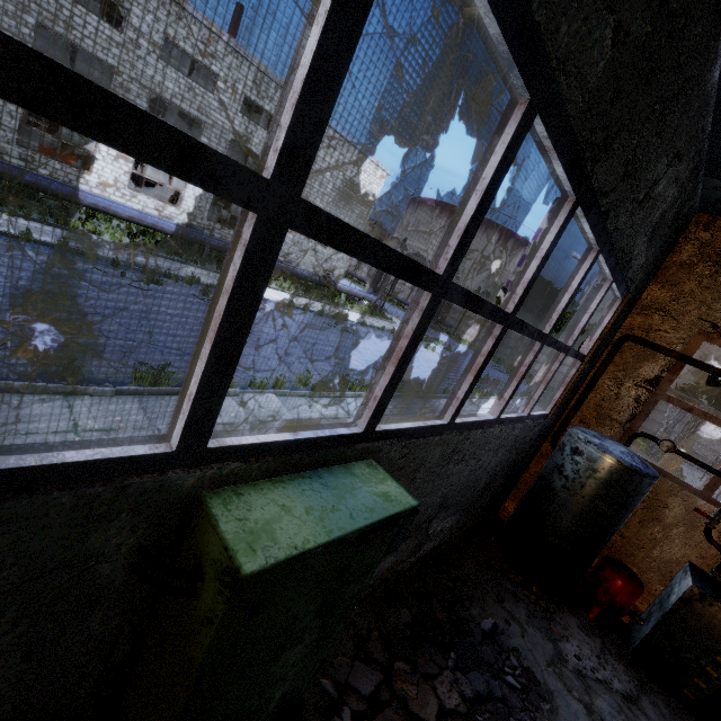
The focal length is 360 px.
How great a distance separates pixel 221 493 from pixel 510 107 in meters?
2.63

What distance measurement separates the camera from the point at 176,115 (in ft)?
113

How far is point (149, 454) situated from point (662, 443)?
7454 mm

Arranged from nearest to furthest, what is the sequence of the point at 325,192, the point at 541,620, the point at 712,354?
the point at 541,620 < the point at 325,192 < the point at 712,354

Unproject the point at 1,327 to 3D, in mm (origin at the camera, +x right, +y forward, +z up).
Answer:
(-6637, 6668, 615)

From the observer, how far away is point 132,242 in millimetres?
16312

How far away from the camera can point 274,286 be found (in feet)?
73.4

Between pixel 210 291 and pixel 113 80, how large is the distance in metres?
13.2

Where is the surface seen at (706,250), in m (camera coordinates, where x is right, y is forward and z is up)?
(5.96, 6.21, 1.89)

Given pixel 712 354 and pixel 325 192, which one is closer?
pixel 325 192

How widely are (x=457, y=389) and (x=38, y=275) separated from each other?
443 inches

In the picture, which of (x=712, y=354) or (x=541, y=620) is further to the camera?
(x=712, y=354)

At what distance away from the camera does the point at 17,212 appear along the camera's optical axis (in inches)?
532

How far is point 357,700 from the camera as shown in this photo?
3.51m

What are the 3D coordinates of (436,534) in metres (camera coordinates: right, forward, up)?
(1.12, 5.31, -2.56)

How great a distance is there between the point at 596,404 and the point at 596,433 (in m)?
0.95

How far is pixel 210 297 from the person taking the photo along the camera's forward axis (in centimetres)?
1417

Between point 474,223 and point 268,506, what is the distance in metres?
2.01

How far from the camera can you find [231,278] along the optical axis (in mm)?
1396

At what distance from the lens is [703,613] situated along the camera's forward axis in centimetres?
516

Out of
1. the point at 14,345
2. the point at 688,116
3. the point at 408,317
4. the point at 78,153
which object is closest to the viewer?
the point at 408,317

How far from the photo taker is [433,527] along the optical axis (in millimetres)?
4992
